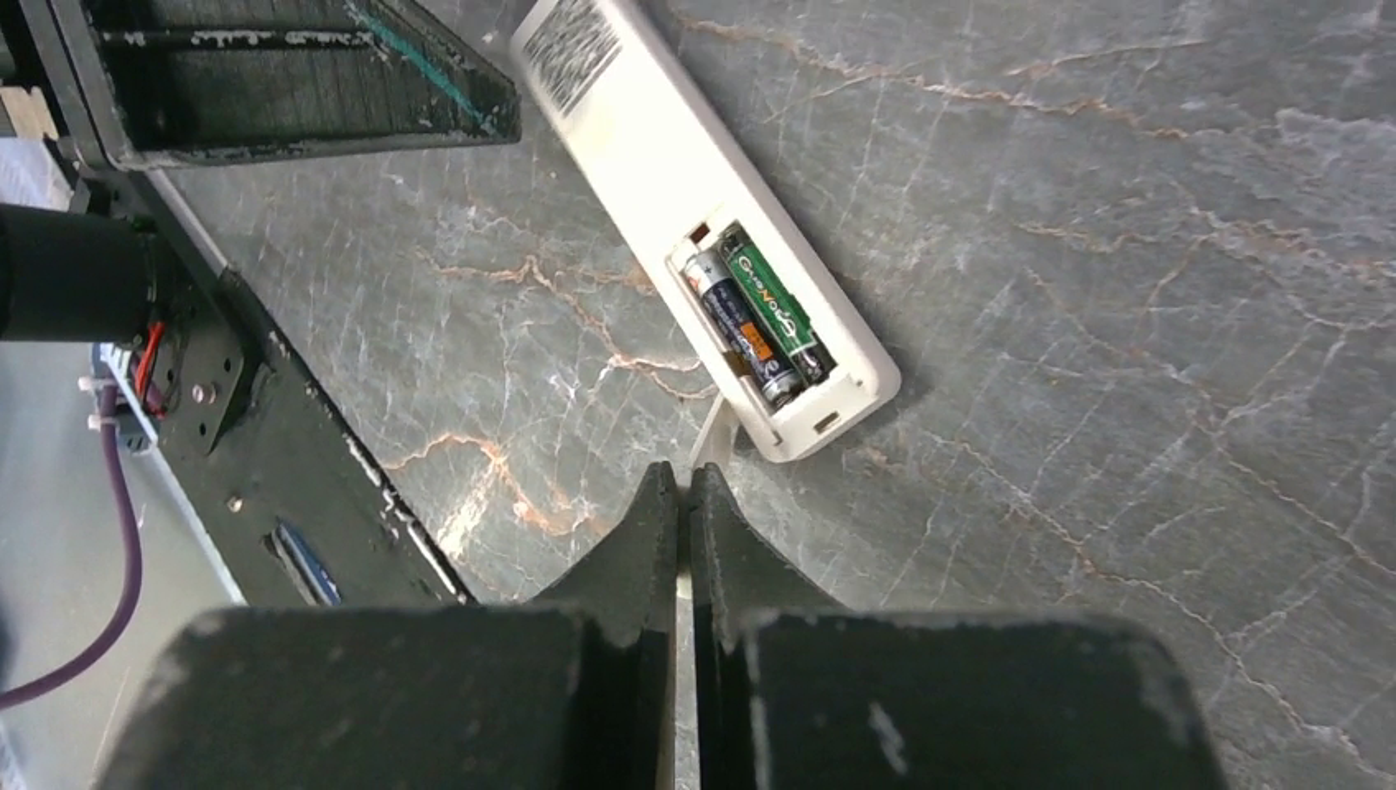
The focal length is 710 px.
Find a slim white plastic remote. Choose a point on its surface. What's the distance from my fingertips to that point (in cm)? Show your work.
Where the fingertips would meet: pixel (686, 477), depth ≈ 15.0 cm
Slim white plastic remote: pixel (670, 173), depth ≈ 18.2 cm
Forward = object depth - fingertip depth = 18.2 - 15.0 = 3.2 cm
Right of the fingertips ≈ -0.4 cm
Down from the fingertips ≈ -7.4 cm
Total distance = √(forward² + right² + down²) = √(3.2² + (-0.4)² + (-7.4)²) = 8.1 cm
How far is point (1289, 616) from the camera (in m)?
0.14
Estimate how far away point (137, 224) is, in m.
0.35
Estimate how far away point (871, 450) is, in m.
0.18
